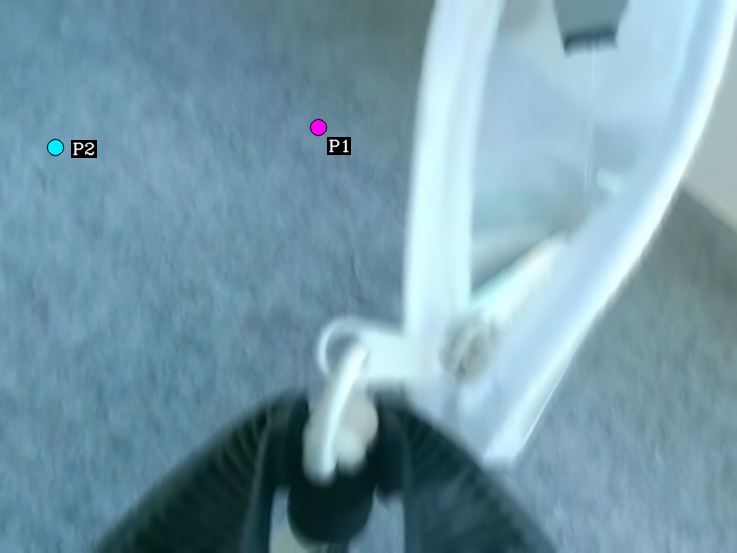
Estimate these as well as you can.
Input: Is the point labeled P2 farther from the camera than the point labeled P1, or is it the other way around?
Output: The point labeled P1.
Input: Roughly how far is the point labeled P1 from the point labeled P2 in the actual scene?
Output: 14.7 centimetres.
